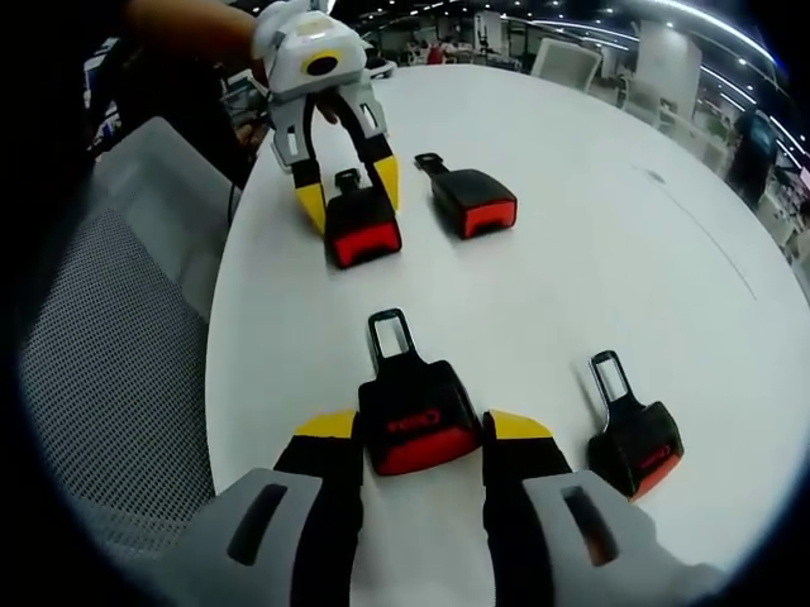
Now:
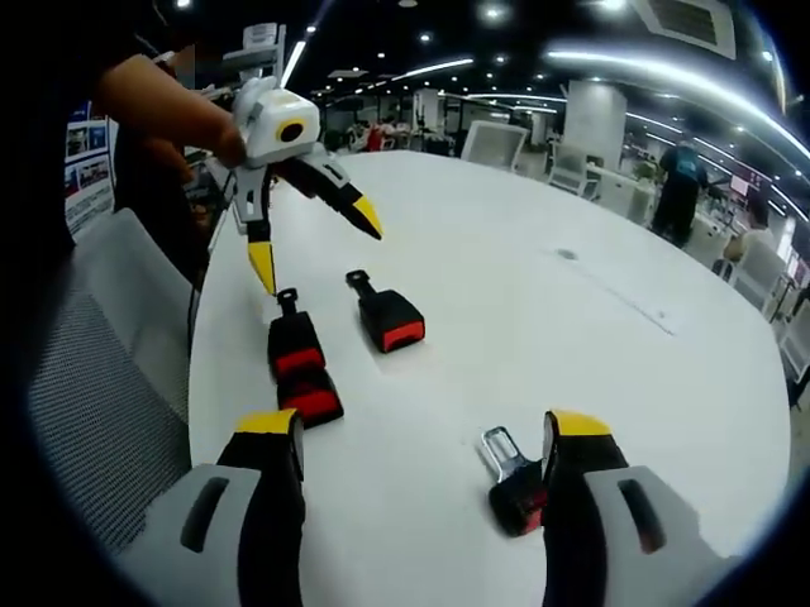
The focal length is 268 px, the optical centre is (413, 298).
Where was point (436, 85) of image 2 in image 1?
[497, 8]
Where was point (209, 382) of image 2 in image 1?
[241, 279]
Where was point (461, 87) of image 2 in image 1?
[525, 12]
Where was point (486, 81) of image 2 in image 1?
[552, 8]
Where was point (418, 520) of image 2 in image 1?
hidden
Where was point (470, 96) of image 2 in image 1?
[535, 22]
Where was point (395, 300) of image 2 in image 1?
[477, 177]
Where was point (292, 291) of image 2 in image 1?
[353, 171]
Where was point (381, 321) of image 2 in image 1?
[462, 198]
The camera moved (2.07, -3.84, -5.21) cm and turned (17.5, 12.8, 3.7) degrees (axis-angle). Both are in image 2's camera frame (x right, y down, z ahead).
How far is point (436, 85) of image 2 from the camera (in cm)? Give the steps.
Same point in image 1: (497, 8)
Lens distortion: too large to triangulate
Depth ≈ 486.2 cm
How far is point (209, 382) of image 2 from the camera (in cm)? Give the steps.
Same point in image 1: (241, 279)
Lens distortion: too large to triangulate
Depth ≈ 21.7 cm
